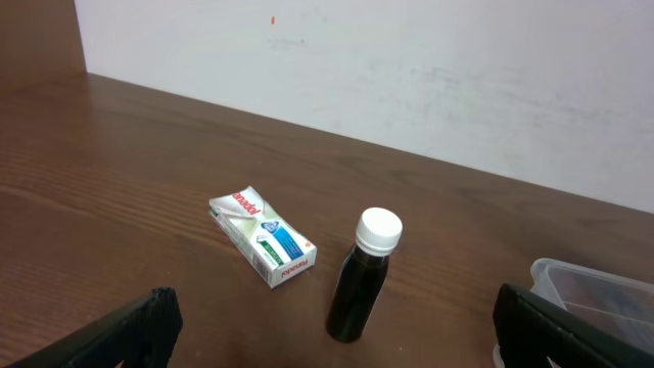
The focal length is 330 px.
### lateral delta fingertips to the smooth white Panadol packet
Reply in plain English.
Seen from the wrist camera, the smooth white Panadol packet is offset from the fingertips by 45 mm left.

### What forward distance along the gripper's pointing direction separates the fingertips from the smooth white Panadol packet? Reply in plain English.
The forward distance from the fingertips along the gripper's axis to the smooth white Panadol packet is 168 mm.

